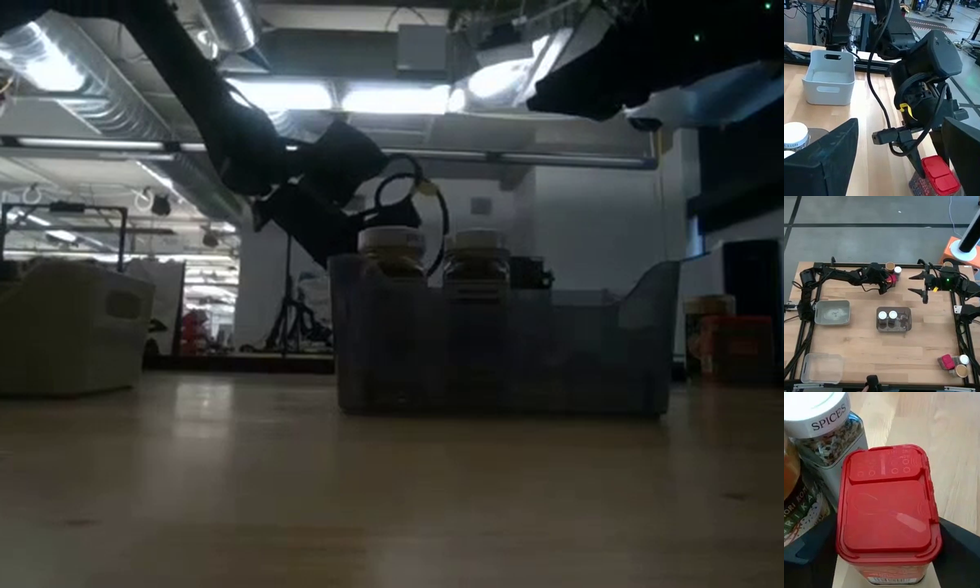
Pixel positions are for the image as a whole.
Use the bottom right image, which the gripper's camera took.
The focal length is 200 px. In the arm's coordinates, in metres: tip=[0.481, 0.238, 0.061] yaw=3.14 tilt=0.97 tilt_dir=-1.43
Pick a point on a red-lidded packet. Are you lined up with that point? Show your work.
Red-lidded packet: pixel (888, 510)
Where the gripper would land if it went straight down: (878, 524)
Offset right in the image ≈ 0.008 m
Offset up in the image ≈ -0.001 m
Image right, in the arm's axes = (cos(yaw), sin(yaw)) = (cos(3.14), sin(3.14)) = (-1.000, 0.002)
Image up, in the arm's axes = (-sin(yaw), cos(yaw)) = (-0.002, -1.000)
Move = offset right · image right + offset up · image up = 0.008 · (-1.000, 0.002) + (-0.001) · (-0.002, -1.000) = (-0.008, 0.001) m
Target = tip + move = (0.481, 0.238) + (-0.008, 0.001) = (0.473, 0.239) m
Length of the move = √((-0.008)² + 0.001²) = 0.008 m
Lined up (within 0.02 m)? 0.008 < 0.02, so yes
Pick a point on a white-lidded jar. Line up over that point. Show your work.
White-lidded jar: pixel (817, 408)
Where the gripper would land if it went straight down: (878, 524)
Offset right in the image ≈ -0.023 m
Offset up in the image ≈ 0.047 m
Image right, in the arm's axes = (cos(yaw), sin(yaw)) = (cos(3.14), sin(3.14)) = (-1.000, 0.002)
Image up, in the arm's axes = (-sin(yaw), cos(yaw)) = (-0.002, -1.000)
Move = offset right · image right + offset up · image up = -0.023 · (-1.000, 0.002) + 0.047 · (-0.002, -1.000) = (0.023, -0.047) m
Target = tip + move = (0.481, 0.238) + (0.023, -0.047) = (0.504, 0.191) m
Length of the move = √(0.023² + (-0.047)²) = 0.052 m
Lined up before moving (within 0.02 m)? 0.052 ≥ 0.02, so no
